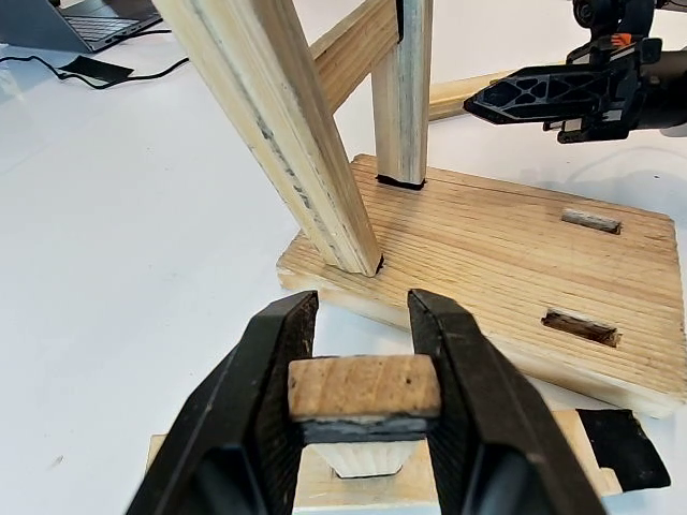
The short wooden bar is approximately 0.018 m in width.
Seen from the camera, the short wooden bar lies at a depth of 0.066 m.
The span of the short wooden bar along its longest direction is 0.031 m.
